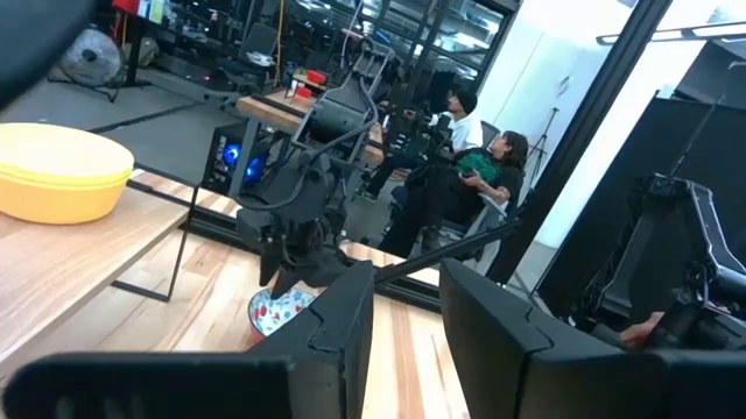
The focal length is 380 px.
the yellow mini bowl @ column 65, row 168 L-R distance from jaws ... Left: 28.6 cm
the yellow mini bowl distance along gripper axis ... 22.7 cm
